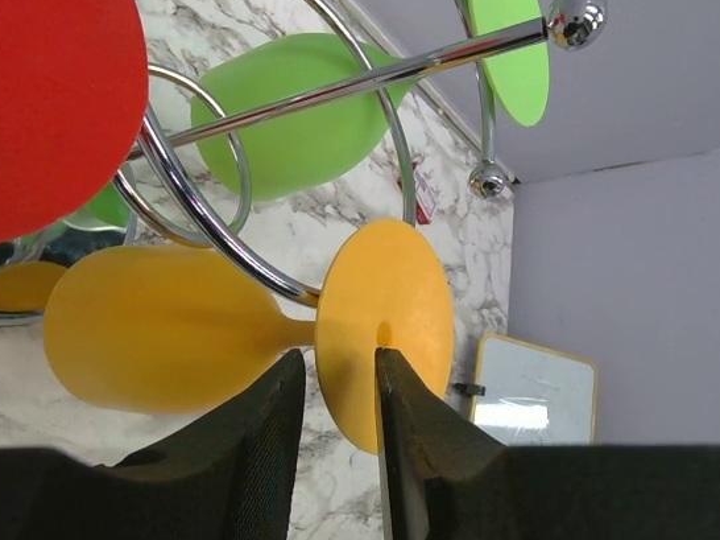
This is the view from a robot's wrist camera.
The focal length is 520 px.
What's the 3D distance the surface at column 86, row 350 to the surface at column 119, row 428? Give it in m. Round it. 0.15 metres
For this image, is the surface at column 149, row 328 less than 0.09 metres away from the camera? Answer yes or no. No
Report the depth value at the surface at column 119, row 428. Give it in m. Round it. 0.33 metres
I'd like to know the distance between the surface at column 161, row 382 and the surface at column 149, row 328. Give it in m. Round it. 0.02 metres
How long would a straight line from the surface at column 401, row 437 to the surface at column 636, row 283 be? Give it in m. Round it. 0.85 metres
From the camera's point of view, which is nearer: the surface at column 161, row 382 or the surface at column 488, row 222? The surface at column 161, row 382
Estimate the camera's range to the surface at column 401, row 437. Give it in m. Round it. 0.08 metres
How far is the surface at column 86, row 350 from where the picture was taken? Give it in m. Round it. 0.20 metres
